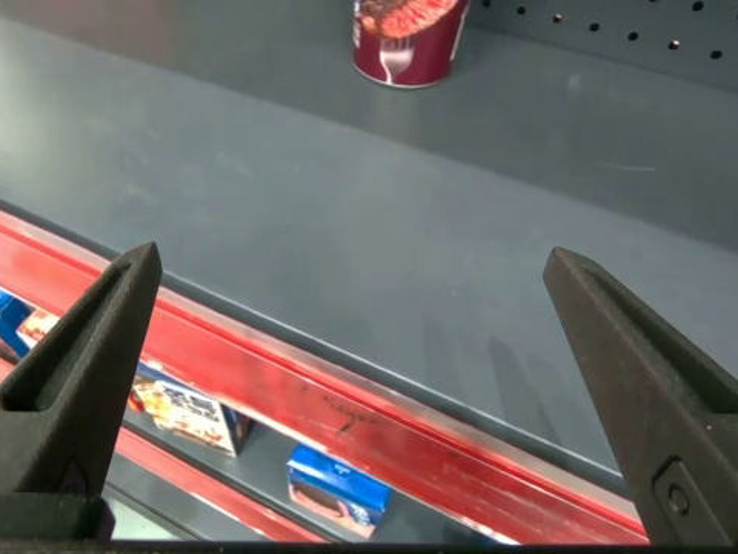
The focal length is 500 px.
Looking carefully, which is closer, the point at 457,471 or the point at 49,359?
the point at 49,359

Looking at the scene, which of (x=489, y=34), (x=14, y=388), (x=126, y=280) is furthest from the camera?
(x=489, y=34)

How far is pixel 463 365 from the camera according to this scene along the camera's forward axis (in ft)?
0.756

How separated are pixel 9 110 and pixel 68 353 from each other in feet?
0.976

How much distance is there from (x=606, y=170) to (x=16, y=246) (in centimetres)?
34.1

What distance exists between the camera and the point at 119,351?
9.3cm

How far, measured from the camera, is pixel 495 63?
37.4 cm

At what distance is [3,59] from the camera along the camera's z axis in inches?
12.76

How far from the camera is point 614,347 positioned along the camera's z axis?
0.101m

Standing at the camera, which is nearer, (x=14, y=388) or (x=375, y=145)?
(x=14, y=388)

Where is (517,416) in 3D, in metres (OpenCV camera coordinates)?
(0.062, 0.059, 0.220)

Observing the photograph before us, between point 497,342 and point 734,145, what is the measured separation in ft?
0.767

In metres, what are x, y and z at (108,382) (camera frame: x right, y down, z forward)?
(-0.048, 0.019, 0.088)

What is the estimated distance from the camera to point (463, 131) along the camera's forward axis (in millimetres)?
324

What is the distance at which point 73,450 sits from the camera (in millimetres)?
74

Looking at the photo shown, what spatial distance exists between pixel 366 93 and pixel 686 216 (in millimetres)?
204

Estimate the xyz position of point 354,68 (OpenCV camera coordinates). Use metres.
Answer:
(-0.011, -0.145, 0.350)

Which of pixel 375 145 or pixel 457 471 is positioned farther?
pixel 375 145

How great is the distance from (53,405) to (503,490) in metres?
0.206

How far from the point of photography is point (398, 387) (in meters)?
0.223

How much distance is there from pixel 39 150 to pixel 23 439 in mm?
274

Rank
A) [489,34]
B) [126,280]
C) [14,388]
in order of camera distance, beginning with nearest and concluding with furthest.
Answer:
[14,388], [126,280], [489,34]

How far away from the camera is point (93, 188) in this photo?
0.866 feet
